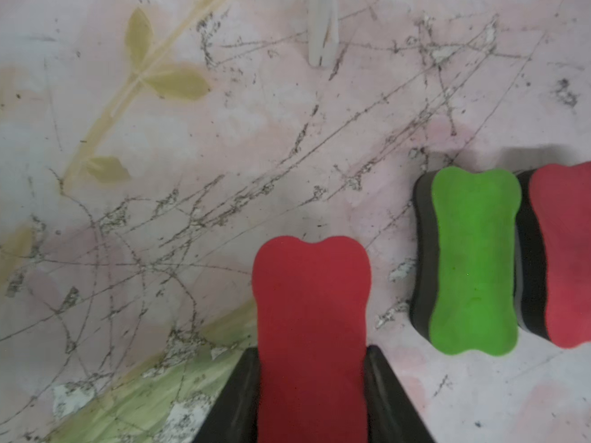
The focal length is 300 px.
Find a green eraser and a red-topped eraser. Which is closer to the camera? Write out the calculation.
Green eraser: pixel (467, 205), depth ~ 12.1 cm
Red-topped eraser: pixel (312, 280), depth ~ 9.1 cm
Comparison: 9.1 < 12.1
Answer: red-topped eraser
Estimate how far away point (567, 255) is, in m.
0.123
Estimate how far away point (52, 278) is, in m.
0.136
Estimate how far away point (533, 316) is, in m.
0.128
